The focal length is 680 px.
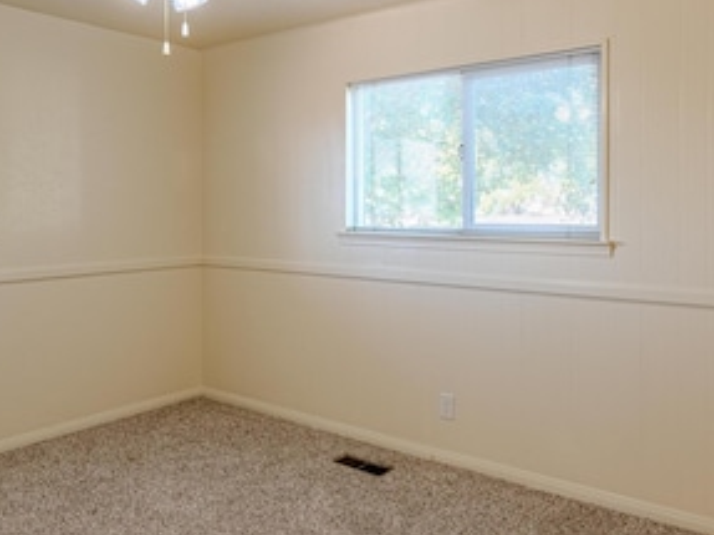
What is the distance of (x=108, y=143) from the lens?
4048 millimetres

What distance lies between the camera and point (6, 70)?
3574 millimetres

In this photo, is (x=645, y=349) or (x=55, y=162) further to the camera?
(x=55, y=162)

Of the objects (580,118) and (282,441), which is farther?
(282,441)

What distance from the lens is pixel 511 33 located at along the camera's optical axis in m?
3.07

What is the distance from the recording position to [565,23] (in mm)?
2899

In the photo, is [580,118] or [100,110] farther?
[100,110]

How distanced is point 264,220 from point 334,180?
62cm

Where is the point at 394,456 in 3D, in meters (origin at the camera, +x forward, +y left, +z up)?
(3.58, -0.20, -0.97)

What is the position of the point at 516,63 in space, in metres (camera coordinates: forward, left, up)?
(3.09, -0.75, 0.96)

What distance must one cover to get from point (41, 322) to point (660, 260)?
3.19 meters

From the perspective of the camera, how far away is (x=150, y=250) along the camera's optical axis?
171 inches

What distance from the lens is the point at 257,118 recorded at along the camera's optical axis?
421cm

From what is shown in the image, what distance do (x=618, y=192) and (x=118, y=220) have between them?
2881mm

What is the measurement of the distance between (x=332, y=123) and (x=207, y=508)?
2099mm

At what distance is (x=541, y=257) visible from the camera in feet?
10.0

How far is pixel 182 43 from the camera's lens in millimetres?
4337

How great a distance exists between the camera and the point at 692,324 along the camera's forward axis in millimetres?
2664

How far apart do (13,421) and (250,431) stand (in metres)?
1.25

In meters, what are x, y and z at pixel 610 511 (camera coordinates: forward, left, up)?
(2.89, -1.08, -1.02)

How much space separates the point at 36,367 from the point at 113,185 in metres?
1.12

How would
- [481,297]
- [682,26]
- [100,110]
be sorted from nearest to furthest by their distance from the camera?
[682,26] → [481,297] → [100,110]

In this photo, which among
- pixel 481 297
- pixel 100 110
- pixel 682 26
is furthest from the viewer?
pixel 100 110
